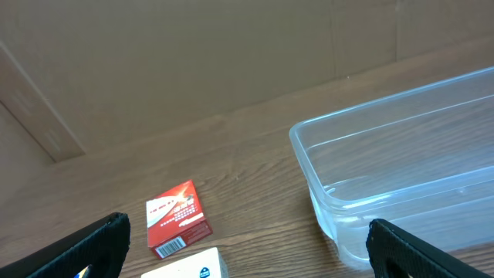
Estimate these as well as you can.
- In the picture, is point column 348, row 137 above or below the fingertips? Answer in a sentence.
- Point column 348, row 137 appears above the fingertips in the picture.
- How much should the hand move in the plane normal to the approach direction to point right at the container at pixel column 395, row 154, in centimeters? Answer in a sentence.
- To center the container at pixel column 395, row 154 on the tool axis, the gripper moves 20.0 cm to the right and 9.3 cm down.
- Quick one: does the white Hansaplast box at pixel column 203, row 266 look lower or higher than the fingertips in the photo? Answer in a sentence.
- The white Hansaplast box at pixel column 203, row 266 is lower in the photo.
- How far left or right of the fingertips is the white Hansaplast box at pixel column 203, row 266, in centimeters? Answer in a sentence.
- Relative to the jaws, the side-to-side position of the white Hansaplast box at pixel column 203, row 266 is 4.2 cm to the left.
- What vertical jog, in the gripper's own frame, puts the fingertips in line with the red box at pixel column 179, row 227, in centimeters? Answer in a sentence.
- The up/down offset of the red box at pixel column 179, row 227 from the tool axis, in the end effector's frame, is 15.3 cm down.
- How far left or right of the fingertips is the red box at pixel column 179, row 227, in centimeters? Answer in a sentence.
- Relative to the jaws, the side-to-side position of the red box at pixel column 179, row 227 is 8.1 cm to the left.
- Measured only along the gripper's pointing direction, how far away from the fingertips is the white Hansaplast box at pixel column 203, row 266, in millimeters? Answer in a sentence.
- In the pointing direction, the distance still to close between the jaws and the white Hansaplast box at pixel column 203, row 266 is 91 mm.
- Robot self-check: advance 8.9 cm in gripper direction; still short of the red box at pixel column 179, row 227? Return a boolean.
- true
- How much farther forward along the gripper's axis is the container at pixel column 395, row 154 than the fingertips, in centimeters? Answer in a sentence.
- Moving straight along its axis, the tool tip reaches the level of the container at pixel column 395, row 154 after 22.3 cm.
